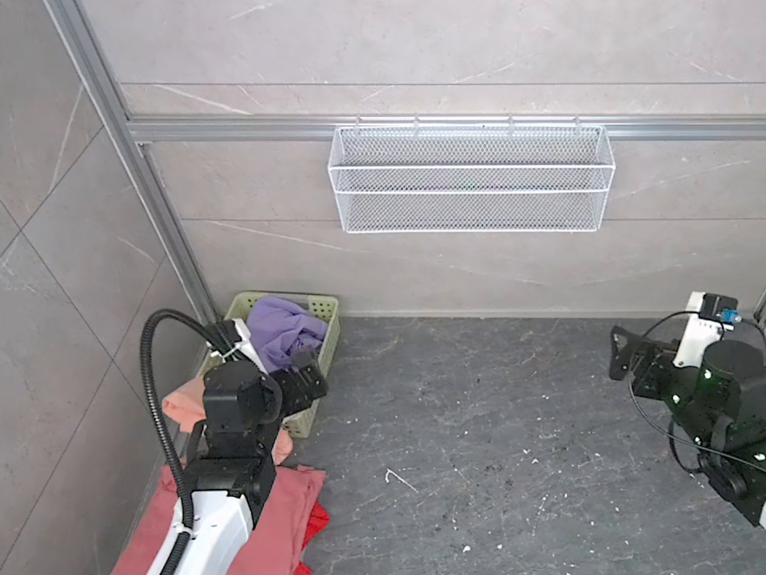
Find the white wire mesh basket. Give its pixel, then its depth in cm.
(386, 186), 95.3 cm
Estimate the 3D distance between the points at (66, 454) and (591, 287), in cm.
96.1
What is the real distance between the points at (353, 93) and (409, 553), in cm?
72.0
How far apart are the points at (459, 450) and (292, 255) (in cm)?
50.7
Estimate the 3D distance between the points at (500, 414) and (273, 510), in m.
0.425
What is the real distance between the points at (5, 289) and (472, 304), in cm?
78.0
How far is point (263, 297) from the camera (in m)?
1.152
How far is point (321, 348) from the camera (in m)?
1.071
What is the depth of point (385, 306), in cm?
125.1
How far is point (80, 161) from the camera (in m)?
0.846
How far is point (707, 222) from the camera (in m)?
1.090
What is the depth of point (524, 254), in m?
1.148
